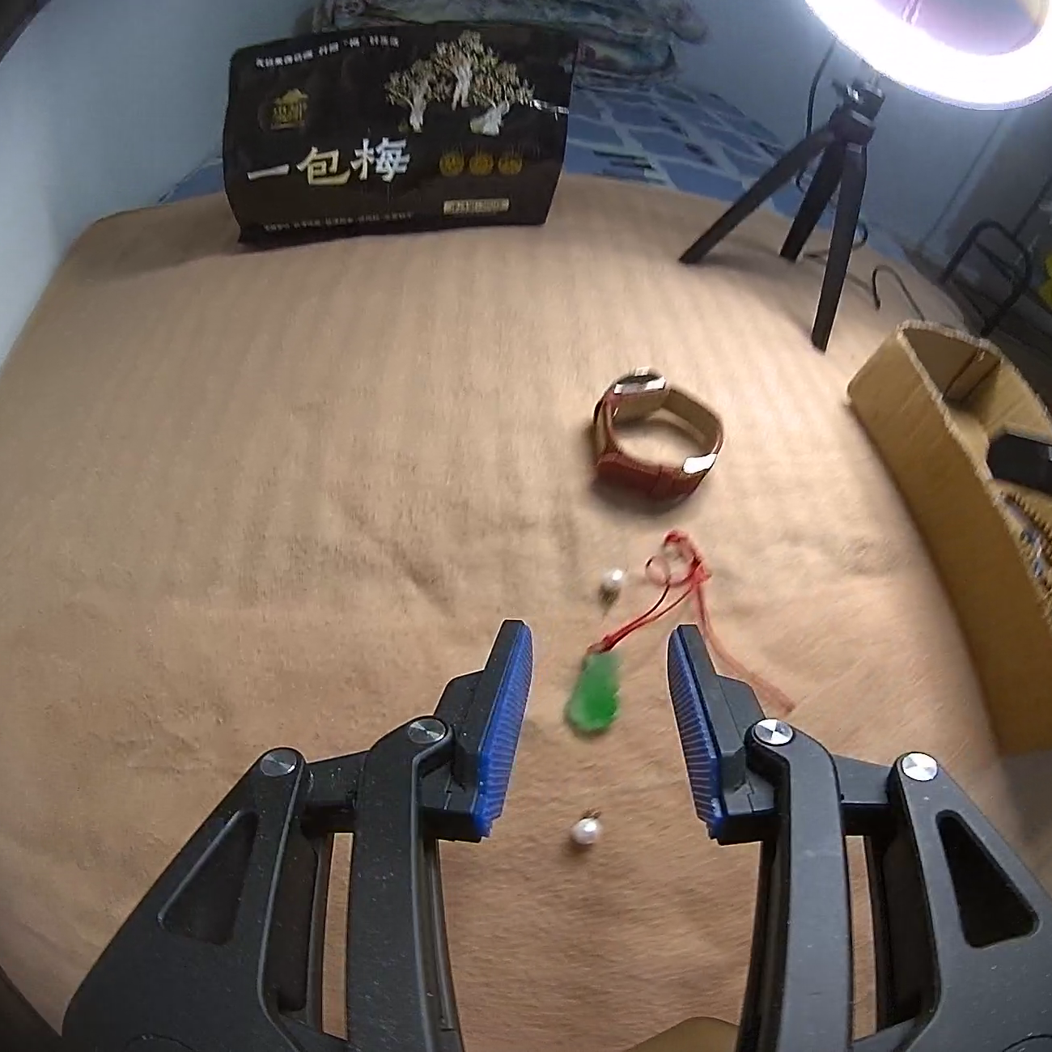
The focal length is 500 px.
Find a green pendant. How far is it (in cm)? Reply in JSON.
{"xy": [595, 698], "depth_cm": 16.4}
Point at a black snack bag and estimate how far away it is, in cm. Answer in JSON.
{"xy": [401, 130], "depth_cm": 23.2}
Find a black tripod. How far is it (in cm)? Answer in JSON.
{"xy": [842, 230], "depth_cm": 27.5}
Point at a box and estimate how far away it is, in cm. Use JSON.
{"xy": [992, 502], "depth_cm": 18.3}
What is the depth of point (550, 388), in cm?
23.7
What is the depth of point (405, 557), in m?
0.177
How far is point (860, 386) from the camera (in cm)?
27.2
